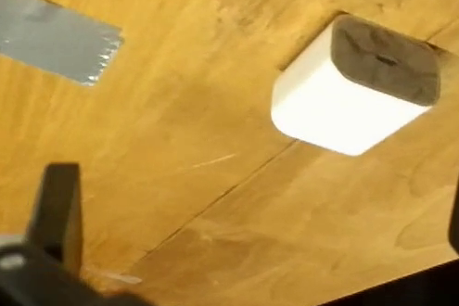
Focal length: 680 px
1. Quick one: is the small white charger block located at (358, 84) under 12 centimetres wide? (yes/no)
Yes.
